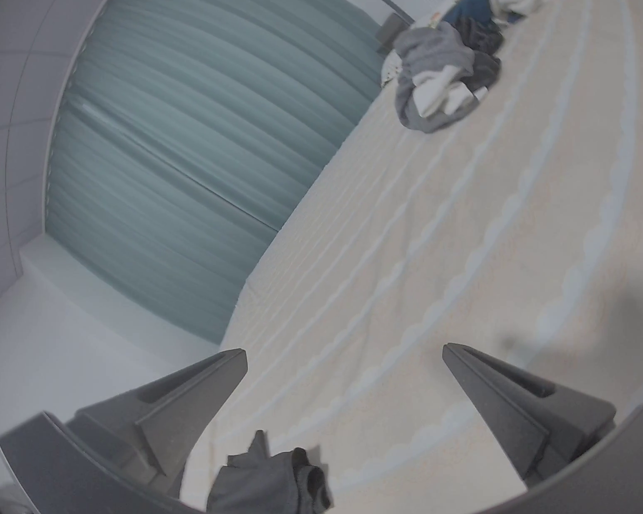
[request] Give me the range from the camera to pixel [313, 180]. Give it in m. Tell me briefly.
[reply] The depth of pixel [313, 180] is 1.51 metres.
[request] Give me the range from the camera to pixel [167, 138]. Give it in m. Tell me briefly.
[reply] The depth of pixel [167, 138] is 1.27 metres.
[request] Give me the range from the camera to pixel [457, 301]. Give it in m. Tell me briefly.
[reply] The depth of pixel [457, 301] is 0.15 metres.
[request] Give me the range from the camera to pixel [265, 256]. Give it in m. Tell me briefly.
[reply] The depth of pixel [265, 256] is 1.31 metres.
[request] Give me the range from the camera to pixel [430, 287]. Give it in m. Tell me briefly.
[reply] The depth of pixel [430, 287] is 0.18 metres.
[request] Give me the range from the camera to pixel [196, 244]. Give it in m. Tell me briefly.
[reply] The depth of pixel [196, 244] is 1.69 metres.
